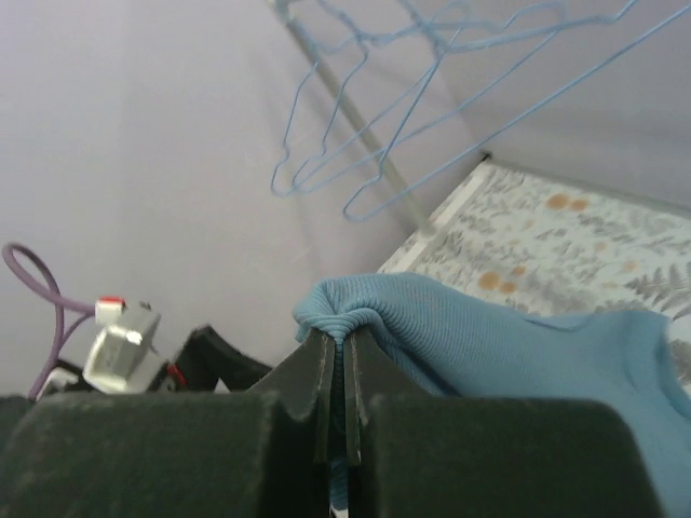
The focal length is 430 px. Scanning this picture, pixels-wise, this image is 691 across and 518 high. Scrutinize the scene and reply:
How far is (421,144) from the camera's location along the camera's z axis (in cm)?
93.8

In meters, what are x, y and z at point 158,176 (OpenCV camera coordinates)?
(-0.317, -0.147, 0.712)

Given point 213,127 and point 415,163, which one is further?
point 415,163

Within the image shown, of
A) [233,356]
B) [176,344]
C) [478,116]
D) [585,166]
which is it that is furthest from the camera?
[478,116]

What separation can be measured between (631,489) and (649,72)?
2.288 feet

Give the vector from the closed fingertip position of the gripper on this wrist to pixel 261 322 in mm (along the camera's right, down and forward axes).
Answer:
(-181, 107, 770)

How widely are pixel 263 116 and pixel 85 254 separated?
1.263 feet

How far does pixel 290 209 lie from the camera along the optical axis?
0.852m

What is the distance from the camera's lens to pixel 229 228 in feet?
2.643

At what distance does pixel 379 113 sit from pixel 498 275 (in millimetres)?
398

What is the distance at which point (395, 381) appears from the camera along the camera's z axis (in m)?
0.083

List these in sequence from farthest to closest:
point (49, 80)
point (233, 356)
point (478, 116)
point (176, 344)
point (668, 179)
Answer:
point (478, 116)
point (176, 344)
point (668, 179)
point (49, 80)
point (233, 356)

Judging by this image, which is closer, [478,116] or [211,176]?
[211,176]

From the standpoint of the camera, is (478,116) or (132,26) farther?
(478,116)

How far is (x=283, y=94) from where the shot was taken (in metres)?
0.757

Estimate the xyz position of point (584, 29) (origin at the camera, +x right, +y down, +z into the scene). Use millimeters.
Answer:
(327, -321, 575)

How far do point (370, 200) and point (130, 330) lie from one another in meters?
0.696

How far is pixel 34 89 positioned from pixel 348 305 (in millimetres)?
692

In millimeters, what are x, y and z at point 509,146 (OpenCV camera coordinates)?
(349, -251, 903)

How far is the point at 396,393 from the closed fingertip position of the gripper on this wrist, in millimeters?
74

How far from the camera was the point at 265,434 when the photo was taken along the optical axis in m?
0.034

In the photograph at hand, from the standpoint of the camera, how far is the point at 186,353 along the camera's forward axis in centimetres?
35.8

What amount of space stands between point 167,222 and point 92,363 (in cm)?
49.8

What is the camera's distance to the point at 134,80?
25.34 inches

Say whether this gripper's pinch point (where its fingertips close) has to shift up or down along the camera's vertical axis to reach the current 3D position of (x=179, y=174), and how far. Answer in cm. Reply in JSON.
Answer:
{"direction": "up", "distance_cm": 17.3}

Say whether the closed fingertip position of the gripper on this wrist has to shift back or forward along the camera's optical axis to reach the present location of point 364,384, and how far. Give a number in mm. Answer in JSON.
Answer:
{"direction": "back", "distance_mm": 68}

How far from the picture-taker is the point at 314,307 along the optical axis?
125 millimetres
